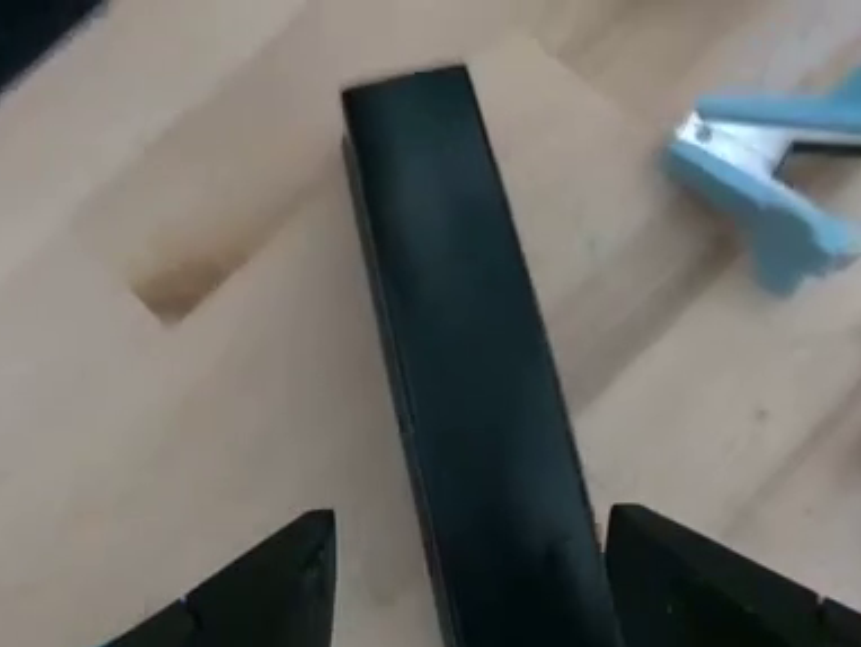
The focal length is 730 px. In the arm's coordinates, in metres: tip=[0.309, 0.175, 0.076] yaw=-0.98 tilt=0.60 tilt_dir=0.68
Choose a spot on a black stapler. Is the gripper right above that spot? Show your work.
Black stapler: at (478, 395)
Going straight down, the gripper lands at: (465, 542)
Gap right in the picture: about 0.003 m
Gap up in the picture: about 0.027 m
Picture right, in the arm's axes = (cos(yaw), sin(yaw)) = (cos(-0.98), sin(-0.98)) = (0.557, -0.830)
Picture up, in the arm's axes = (-sin(yaw), cos(yaw)) = (0.830, 0.557)
Move = gap right * picture right + gap up * picture up = 0.003 * (0.557, -0.830) + 0.027 * (0.830, 0.557) = (0.024, 0.013) m
New position = tip + move = (0.309, 0.175) + (0.024, 0.013) = (0.333, 0.188) m
Distance to move = sqrt(0.024^2 + 0.013^2) = 0.027 m
Lined up (within 0.02 m)? 0.027 >= 0.02, so no
